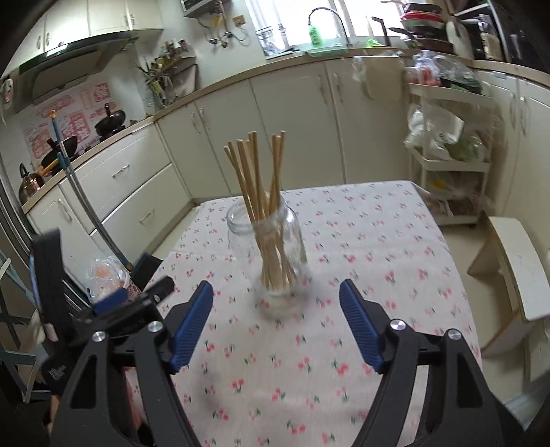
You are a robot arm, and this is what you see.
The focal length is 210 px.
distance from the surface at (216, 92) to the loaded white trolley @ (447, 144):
111 centimeters
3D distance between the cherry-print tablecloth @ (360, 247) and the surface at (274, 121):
89 centimeters
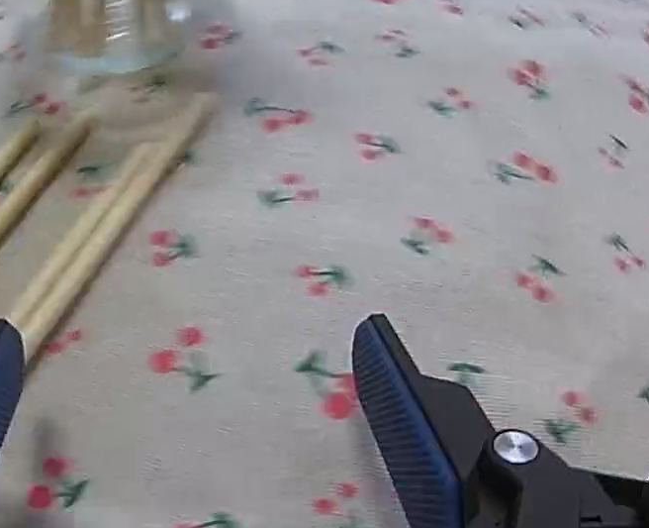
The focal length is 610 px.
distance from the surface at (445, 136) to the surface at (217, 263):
8 centimeters
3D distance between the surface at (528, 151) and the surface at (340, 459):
11 centimeters
